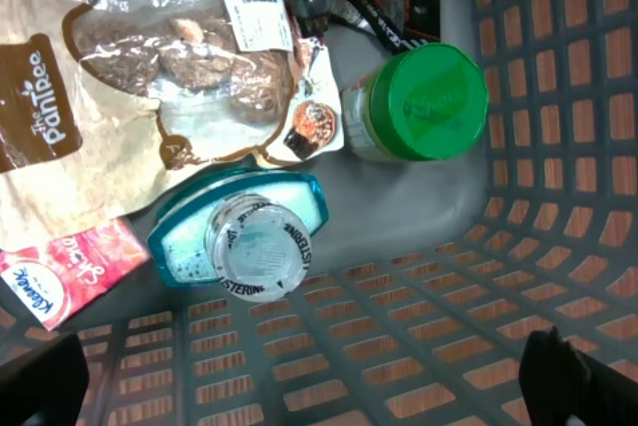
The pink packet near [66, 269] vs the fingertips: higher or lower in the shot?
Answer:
Higher
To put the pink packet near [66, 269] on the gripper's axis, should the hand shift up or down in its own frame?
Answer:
Down
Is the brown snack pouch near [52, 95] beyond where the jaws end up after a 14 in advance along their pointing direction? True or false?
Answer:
False
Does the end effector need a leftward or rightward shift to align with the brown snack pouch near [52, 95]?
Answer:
Left
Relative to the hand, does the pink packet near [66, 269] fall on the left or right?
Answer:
Left
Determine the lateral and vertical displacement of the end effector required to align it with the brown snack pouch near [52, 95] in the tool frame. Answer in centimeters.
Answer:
13.9 cm to the left; 2.1 cm up
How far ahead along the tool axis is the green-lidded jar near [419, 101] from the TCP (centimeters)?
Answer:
17.2 cm
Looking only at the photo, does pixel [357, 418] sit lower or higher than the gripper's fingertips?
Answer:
Lower
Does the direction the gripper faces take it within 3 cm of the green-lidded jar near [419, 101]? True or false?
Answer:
False
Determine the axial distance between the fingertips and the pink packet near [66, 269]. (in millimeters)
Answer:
136 mm
